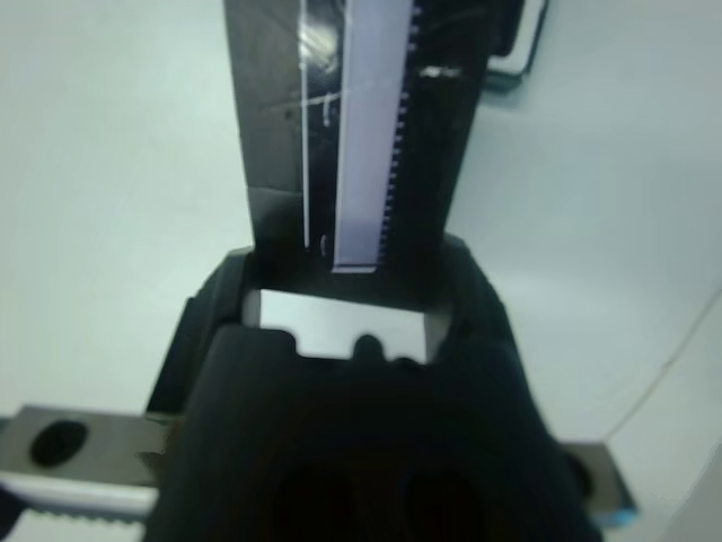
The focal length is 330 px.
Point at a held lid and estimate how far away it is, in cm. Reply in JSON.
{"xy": [351, 113], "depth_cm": 7.6}
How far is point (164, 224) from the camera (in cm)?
20.0
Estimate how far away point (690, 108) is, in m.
0.170
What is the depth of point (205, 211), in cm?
19.6
